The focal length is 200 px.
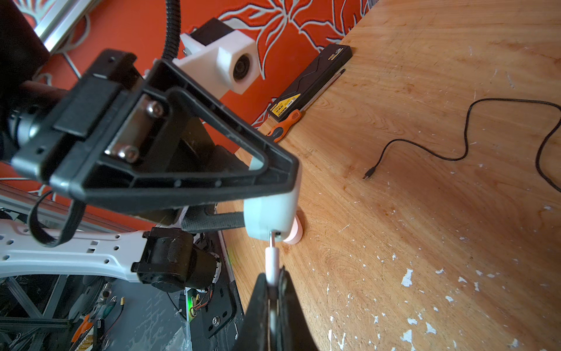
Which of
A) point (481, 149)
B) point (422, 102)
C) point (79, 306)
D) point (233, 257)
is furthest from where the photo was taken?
point (79, 306)

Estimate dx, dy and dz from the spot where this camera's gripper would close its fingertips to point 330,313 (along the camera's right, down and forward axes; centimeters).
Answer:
(7.3, 12.6, 16.5)

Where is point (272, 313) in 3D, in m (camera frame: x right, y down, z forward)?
(-0.001, 0.051, 0.074)

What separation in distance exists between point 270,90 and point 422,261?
0.550m

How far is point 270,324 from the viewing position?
7.2 cm

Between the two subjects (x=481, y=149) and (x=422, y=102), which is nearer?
(x=481, y=149)

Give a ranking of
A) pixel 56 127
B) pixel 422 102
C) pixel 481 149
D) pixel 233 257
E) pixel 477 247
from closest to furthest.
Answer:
1. pixel 56 127
2. pixel 477 247
3. pixel 481 149
4. pixel 422 102
5. pixel 233 257

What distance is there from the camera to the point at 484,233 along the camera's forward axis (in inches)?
8.53

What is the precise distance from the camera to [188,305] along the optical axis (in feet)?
1.317

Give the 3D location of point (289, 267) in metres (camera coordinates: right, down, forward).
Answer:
(0.024, 0.148, 0.323)

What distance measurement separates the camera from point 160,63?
8.8 centimetres

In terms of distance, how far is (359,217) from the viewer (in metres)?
0.300

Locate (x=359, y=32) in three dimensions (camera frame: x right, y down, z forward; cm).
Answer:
(24.1, -36.4, 55.5)

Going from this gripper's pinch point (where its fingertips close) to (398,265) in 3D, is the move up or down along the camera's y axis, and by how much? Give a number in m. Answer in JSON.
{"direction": "down", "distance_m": 0.060}

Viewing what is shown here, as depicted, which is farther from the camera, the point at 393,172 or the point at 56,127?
the point at 393,172

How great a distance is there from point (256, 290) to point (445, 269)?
0.248m

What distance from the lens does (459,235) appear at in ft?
0.747

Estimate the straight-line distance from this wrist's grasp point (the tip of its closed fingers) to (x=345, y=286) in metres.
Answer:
0.217

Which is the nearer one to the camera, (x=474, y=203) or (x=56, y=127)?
(x=56, y=127)

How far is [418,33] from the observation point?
1.389 feet

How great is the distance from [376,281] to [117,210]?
282 millimetres

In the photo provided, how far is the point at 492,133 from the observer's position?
0.258 meters

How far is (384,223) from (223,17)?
54.6cm

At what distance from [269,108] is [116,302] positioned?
678 millimetres

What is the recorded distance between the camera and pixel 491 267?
0.662 feet

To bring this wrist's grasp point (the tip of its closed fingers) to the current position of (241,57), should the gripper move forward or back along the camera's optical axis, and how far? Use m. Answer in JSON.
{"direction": "forward", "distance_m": 0.037}

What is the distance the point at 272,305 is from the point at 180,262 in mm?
293
